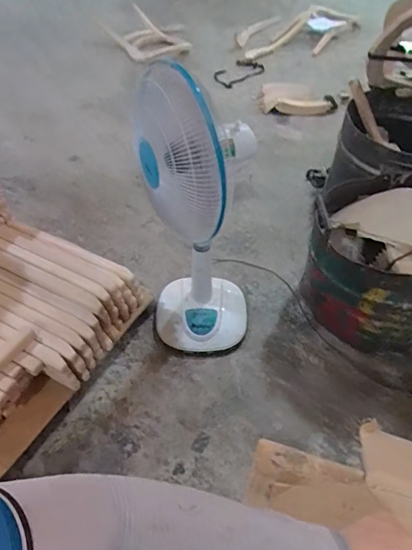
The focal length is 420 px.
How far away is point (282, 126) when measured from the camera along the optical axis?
7.819 feet

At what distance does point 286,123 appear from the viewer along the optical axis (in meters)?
2.393

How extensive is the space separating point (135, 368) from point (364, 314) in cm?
79.5

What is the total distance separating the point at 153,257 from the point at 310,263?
26.01 inches

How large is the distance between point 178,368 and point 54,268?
534mm

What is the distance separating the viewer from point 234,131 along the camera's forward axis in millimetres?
1014

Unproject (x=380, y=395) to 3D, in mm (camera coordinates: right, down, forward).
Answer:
(564, 390, 1349)

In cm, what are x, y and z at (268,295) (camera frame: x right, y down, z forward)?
(25.2, 8.1, 167.7)

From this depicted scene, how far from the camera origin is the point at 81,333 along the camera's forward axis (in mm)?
1265

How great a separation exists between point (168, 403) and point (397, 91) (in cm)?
166.6

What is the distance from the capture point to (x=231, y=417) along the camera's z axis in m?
1.338

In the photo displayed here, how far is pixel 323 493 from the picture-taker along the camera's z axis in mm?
469

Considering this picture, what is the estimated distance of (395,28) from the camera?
1621 millimetres

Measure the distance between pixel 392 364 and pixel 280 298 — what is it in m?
0.467

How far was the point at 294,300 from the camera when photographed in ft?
5.338

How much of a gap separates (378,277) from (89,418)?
3.270ft

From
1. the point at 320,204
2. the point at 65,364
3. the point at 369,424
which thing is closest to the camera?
the point at 369,424

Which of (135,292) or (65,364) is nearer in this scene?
(65,364)

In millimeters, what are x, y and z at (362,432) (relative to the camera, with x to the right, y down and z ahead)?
(217, 219, 579)

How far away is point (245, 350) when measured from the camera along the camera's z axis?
4.897 feet

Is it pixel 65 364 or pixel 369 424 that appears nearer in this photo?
pixel 369 424

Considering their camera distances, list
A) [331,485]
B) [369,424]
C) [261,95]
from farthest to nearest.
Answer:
1. [261,95]
2. [369,424]
3. [331,485]

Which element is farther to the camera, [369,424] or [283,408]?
[283,408]
